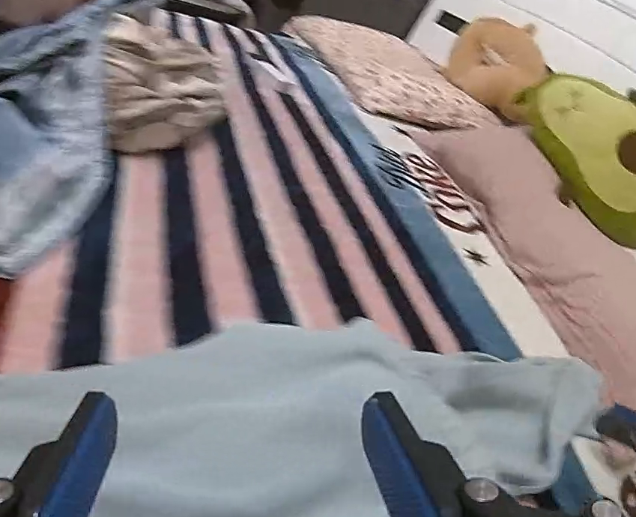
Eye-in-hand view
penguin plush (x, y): Not in the image.
distance camera to the spot at [265, 482] (centimetres): 20.6
depth reading for the avocado plush (centimetres): 67.5
denim garment position in the image: [19, 165]
pixel of the bear plush: [499, 60]
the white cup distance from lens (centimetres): White cup not found.
